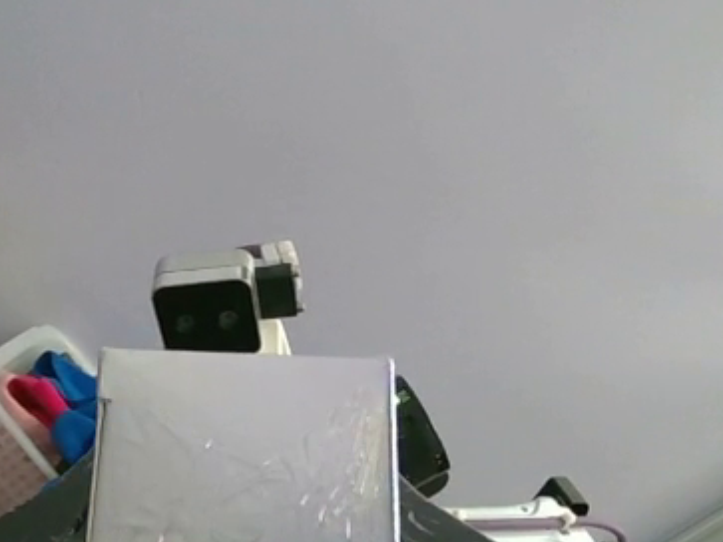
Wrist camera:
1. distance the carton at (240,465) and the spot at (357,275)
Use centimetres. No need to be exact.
77 centimetres
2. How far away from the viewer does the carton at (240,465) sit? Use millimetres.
104 millimetres
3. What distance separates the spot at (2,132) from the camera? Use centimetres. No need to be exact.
81 centimetres
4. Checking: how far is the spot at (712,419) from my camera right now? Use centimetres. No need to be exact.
94 centimetres
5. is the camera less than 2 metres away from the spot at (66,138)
Yes
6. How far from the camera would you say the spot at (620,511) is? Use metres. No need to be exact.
0.95 metres
